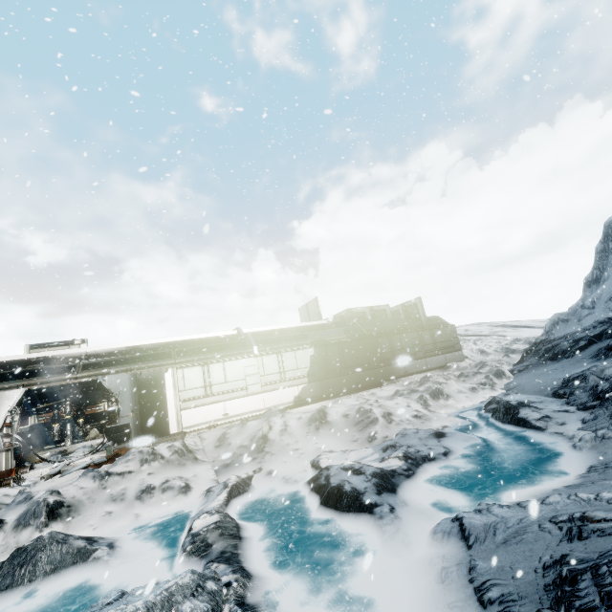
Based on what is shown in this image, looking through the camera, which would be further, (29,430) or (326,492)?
(29,430)

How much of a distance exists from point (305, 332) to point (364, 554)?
43.4 feet

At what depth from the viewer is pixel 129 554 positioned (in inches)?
226

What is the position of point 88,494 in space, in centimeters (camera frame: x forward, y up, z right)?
(780, -481, -555)

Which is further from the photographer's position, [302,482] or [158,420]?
[158,420]

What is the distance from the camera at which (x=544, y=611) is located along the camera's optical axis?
2.46 m

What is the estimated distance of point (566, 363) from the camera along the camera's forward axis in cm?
1387

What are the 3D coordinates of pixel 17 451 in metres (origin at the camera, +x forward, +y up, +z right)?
(17.09, -8.15, -16.11)

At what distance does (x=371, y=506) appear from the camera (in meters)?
5.47

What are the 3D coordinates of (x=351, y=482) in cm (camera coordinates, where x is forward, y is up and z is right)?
(621, -358, 92)

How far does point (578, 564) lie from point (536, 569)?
577mm

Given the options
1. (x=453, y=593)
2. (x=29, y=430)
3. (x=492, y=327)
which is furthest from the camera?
(x=492, y=327)

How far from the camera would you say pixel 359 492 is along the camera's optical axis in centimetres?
579

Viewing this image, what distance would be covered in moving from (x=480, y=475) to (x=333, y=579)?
4.07 metres

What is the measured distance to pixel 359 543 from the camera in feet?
16.2

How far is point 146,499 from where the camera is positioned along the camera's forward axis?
25.3 feet

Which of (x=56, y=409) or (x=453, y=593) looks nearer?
(x=453, y=593)

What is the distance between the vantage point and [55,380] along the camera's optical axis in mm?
11812

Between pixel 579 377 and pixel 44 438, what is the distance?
25.5m

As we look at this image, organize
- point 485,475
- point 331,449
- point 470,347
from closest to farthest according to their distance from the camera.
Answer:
point 485,475 → point 331,449 → point 470,347

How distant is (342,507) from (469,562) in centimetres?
246

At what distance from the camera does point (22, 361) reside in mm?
13219

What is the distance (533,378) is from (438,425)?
715 cm
